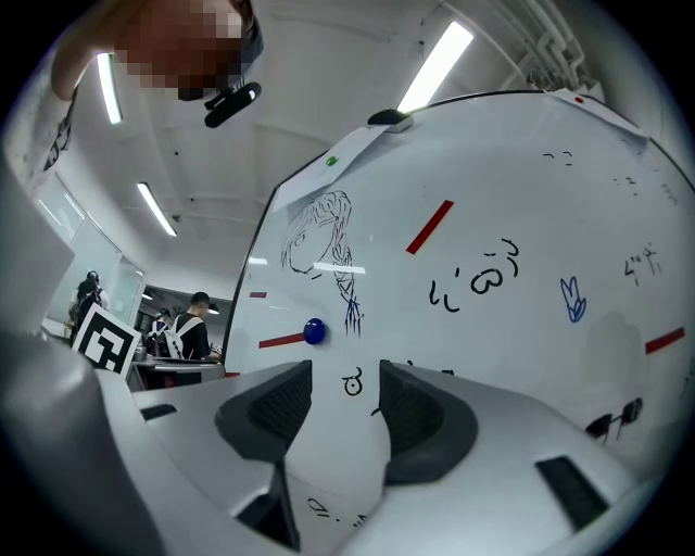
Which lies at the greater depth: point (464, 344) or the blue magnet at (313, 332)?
the blue magnet at (313, 332)
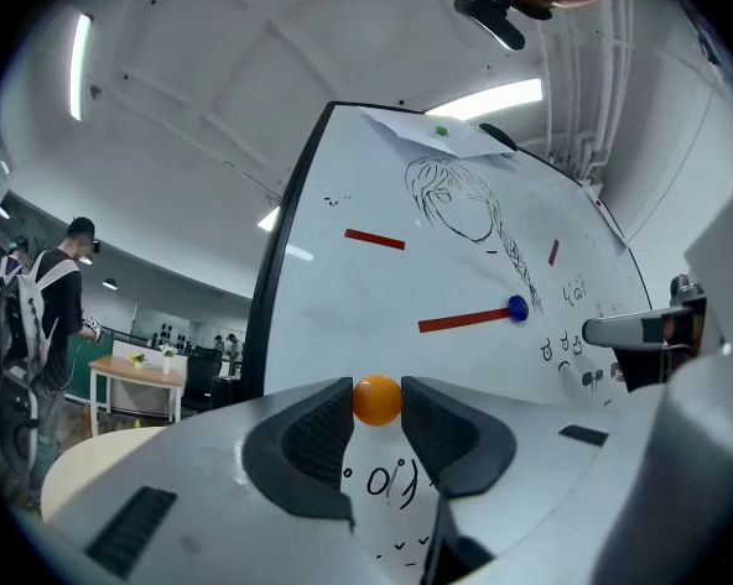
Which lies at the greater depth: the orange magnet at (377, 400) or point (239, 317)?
point (239, 317)
